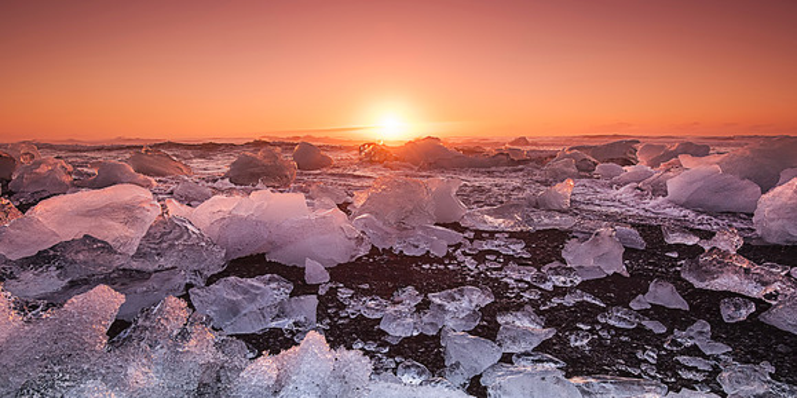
### depth from camera for the glacial ice at <275, 227>
A: 7 ft B: 11 ft
B

### how long is the large ice chunk at <713, 190> actually, not in the image
A: 5 ft B: 9 ft C: 3 ft D: 2 ft
C

### Please tell me how long the glacial ice at <275, 227> is.
A: 8 ft B: 2 ft C: 4 ft
C

